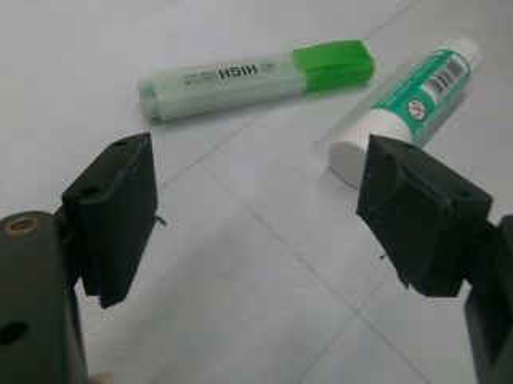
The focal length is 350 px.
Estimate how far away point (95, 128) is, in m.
0.168
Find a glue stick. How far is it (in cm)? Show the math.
Position in the image: (399, 119)
Edge pixels: (390, 91), (425, 131)
Apparent size = √((425 − 390)² + (131 − 91)²) = 53 px
Real size ≈ 2.3 cm
Depth = focal length × real size ÷ apparent size = 350 × 2.3 ÷ 53 = 15.2 cm
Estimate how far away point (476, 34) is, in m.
0.212
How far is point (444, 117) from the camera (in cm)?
17.9
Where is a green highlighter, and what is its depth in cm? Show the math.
Position in the image: (189, 92)
Edge pixels: (142, 99), (370, 56)
Apparent size = √((370 − 142)² + (99 − 56)²) = 232 px
Real size ≈ 11.8 cm
Depth = focal length × real size ÷ apparent size = 350 × 11.8 ÷ 232 = 17.8 cm
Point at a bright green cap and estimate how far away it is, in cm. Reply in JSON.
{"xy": [335, 63], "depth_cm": 17.6}
